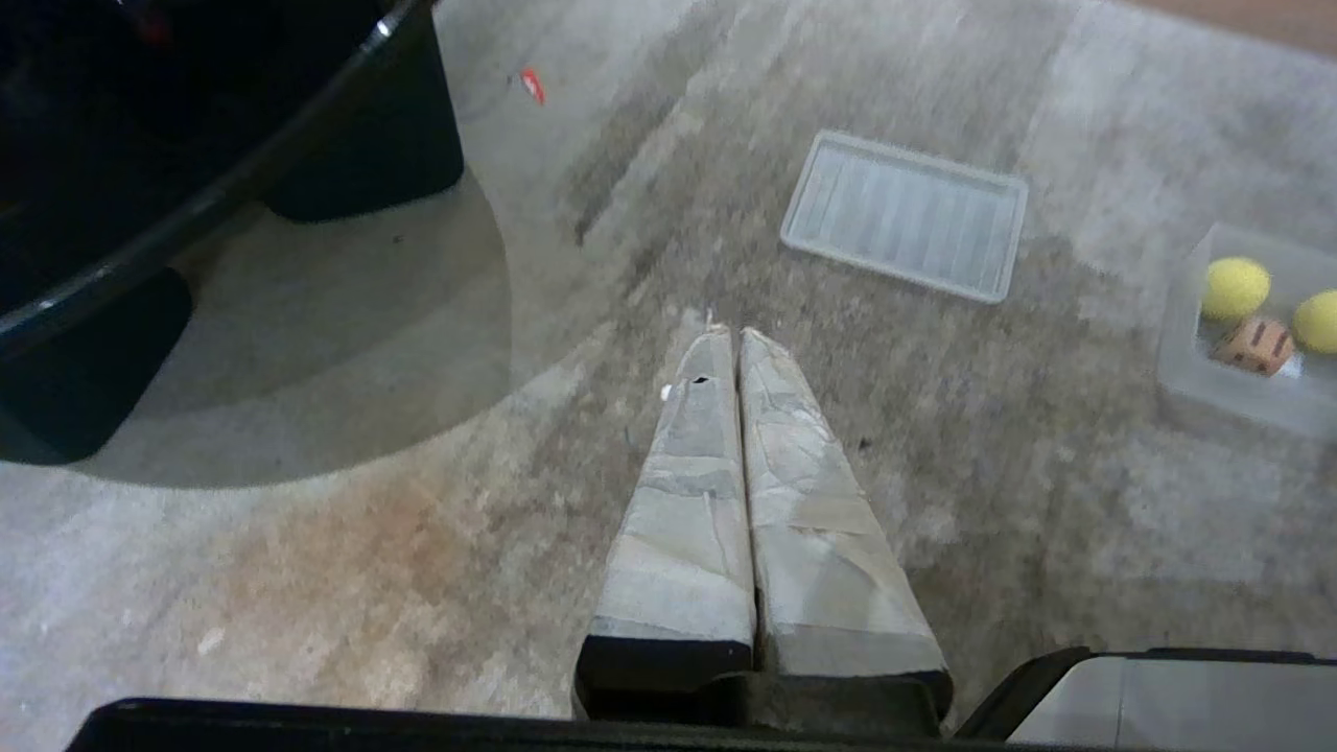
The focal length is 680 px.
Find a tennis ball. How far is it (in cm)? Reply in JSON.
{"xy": [1237, 275], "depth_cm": 69.4}
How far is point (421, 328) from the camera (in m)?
0.777
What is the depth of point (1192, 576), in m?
0.634
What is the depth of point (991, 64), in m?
0.903
